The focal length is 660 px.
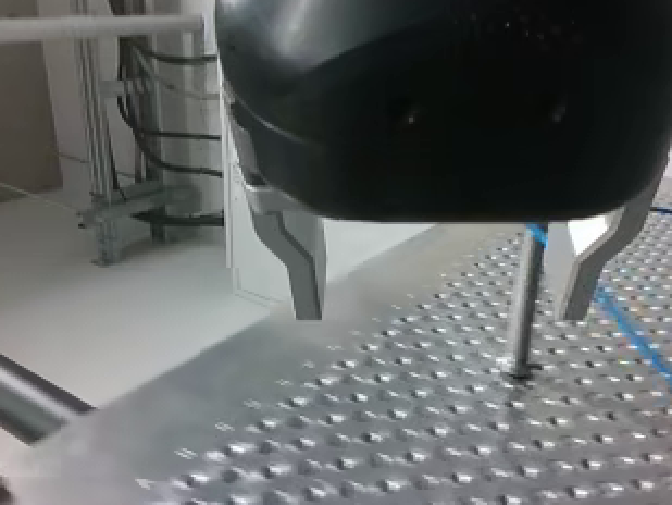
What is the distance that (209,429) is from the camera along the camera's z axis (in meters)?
0.274

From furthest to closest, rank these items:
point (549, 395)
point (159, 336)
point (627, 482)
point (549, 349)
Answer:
point (159, 336)
point (549, 349)
point (549, 395)
point (627, 482)

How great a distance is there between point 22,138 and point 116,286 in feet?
2.962

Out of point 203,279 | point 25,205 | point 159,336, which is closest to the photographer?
point 159,336

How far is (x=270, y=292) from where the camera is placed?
179.5cm

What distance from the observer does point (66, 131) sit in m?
2.518

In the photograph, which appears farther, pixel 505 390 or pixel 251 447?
pixel 505 390

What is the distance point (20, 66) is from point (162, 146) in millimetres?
688

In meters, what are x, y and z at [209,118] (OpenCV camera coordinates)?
(-0.379, -0.404, 2.053)

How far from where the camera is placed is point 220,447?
264mm

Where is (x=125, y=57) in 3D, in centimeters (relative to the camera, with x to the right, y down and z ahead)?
(-60.1, -55.7, 197.4)

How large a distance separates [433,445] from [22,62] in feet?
8.244

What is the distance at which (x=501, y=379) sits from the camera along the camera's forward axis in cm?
31.5

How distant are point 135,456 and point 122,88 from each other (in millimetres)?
1886

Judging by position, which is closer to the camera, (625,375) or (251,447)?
(251,447)

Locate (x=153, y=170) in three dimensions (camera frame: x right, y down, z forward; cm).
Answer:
(-56.6, -25.3, 212.7)

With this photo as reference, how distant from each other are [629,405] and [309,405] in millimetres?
149

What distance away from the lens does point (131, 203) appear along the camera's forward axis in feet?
6.709

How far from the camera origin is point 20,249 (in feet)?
6.913

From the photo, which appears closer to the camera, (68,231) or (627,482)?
(627,482)

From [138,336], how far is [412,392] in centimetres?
145.6

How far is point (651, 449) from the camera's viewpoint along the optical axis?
269 millimetres

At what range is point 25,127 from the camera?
2461mm
